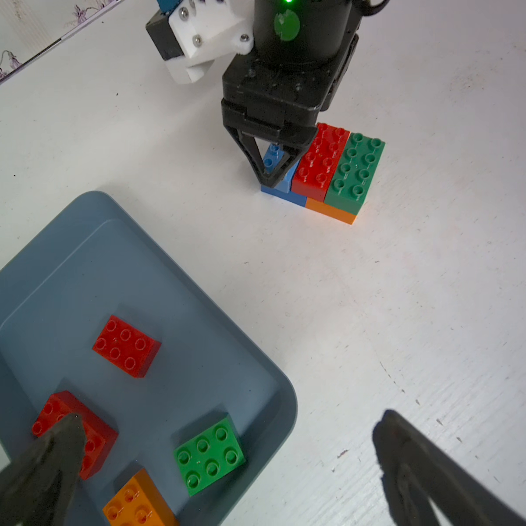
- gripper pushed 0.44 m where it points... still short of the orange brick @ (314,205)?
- No
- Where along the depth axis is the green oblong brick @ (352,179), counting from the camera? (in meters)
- I'd say 0.26 m.
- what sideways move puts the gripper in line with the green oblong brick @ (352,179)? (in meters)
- Looks like 0.10 m to the right.
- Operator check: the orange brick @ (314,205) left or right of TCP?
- Right.
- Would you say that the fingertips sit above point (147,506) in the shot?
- Yes.
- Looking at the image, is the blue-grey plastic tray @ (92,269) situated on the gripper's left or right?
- Pretty sure it's left.
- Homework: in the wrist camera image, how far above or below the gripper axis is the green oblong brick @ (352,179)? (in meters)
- 0.03 m up in the wrist view.
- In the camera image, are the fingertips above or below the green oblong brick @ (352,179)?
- In the camera image, the fingertips are below the green oblong brick @ (352,179).
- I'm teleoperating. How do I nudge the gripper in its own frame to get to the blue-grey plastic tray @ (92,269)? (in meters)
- It's 0.14 m to the left, 0.06 m down and 0.21 m forward in the gripper's frame.
